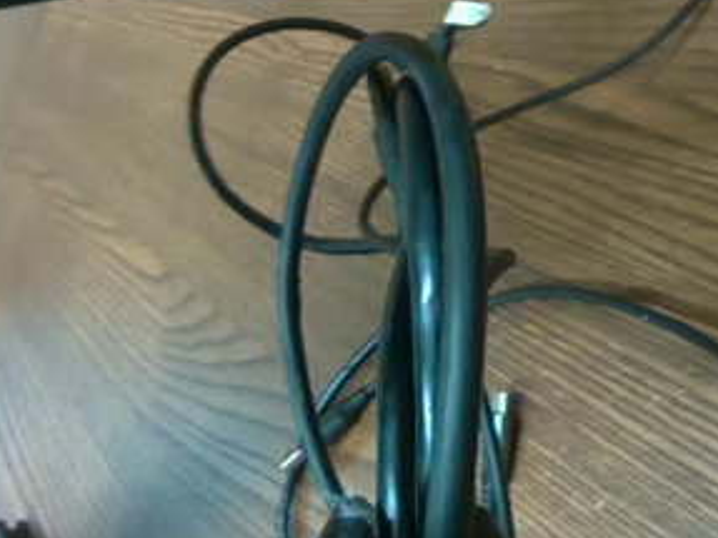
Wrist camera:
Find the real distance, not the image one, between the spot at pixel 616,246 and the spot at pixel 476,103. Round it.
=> approximately 10 centimeters
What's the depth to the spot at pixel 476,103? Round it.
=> approximately 33 centimeters
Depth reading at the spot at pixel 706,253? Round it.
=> approximately 24 centimeters
